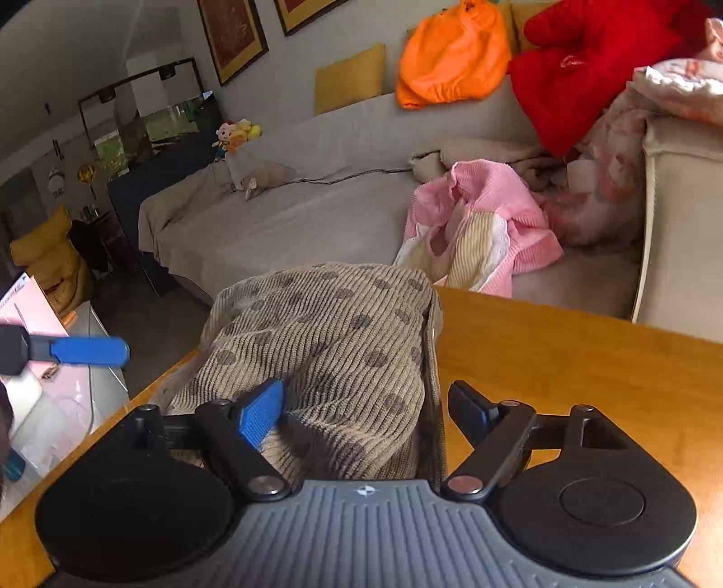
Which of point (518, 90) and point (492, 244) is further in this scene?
point (518, 90)

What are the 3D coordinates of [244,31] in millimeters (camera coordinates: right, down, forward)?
(-731, -1652, 1418)

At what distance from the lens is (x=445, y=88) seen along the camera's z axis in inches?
29.68

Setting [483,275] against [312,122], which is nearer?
[483,275]

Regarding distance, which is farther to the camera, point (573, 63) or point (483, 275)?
point (573, 63)

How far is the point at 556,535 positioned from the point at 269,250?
0.766 m

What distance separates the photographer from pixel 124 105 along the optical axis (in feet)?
6.152

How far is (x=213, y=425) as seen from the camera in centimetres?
7.7

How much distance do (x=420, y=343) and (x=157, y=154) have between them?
243.3 cm

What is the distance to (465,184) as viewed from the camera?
38.2cm

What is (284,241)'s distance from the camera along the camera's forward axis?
2.476 feet

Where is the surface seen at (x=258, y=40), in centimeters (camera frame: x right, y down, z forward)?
(-61.3, -151.1, 140.2)

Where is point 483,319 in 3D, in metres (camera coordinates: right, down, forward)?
(0.085, 0.009, 0.235)

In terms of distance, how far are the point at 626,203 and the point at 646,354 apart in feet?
0.852

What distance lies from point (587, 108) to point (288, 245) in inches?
26.54

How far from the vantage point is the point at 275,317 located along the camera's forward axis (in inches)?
6.40

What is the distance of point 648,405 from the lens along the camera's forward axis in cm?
13.1

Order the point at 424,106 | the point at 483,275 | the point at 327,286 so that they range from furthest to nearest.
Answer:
the point at 424,106 → the point at 483,275 → the point at 327,286

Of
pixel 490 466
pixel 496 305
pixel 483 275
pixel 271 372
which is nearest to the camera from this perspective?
pixel 490 466

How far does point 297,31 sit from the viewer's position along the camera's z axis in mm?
1223

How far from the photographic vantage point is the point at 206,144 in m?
1.932

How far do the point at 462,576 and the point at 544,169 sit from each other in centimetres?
74.3

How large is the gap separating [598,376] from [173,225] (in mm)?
1891
